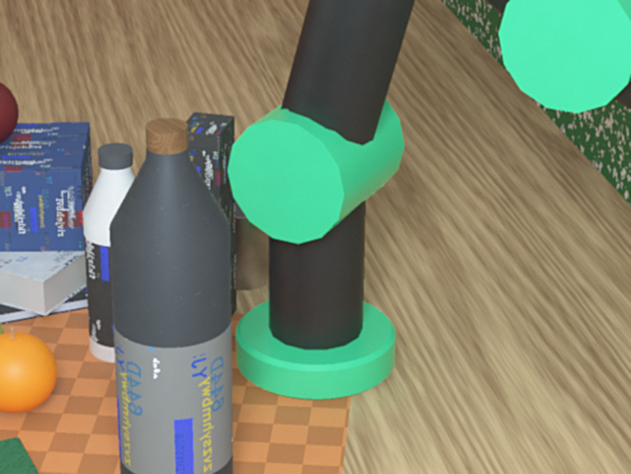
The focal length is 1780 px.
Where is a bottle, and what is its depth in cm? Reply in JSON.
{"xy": [172, 315], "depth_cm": 128.2}
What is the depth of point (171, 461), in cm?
133.5
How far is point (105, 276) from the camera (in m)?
1.550
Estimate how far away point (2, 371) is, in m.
1.470
